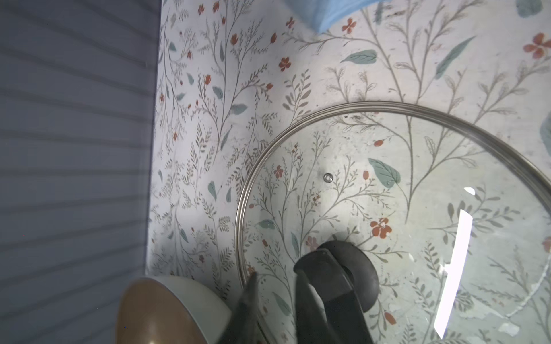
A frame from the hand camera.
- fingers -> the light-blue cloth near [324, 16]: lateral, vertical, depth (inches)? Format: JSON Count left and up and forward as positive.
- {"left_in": -2.1, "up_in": 5.4, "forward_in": 8.0}
